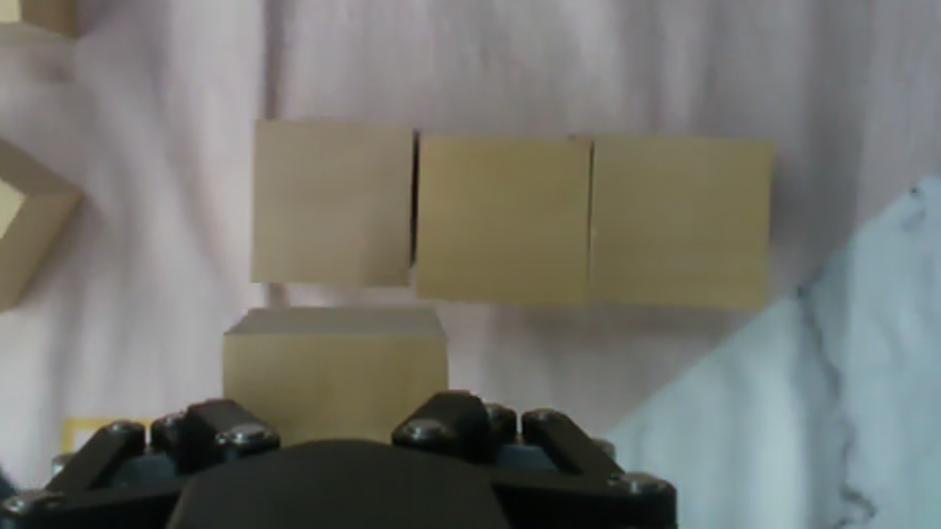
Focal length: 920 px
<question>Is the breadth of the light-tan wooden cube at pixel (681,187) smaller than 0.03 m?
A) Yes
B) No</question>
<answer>B)</answer>
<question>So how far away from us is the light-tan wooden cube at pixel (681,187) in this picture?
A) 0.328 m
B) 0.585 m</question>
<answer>A)</answer>
